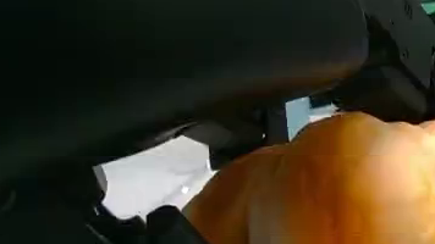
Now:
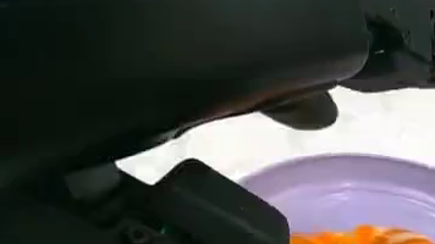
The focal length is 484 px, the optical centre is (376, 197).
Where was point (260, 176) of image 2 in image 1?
out of view
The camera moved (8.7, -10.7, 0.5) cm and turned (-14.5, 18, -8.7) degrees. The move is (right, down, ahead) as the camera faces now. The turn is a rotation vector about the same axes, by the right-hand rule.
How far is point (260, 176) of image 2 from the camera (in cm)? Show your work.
Same point in image 1: out of view, so can't triangulate
Estimated depth ≈ 28.2 cm
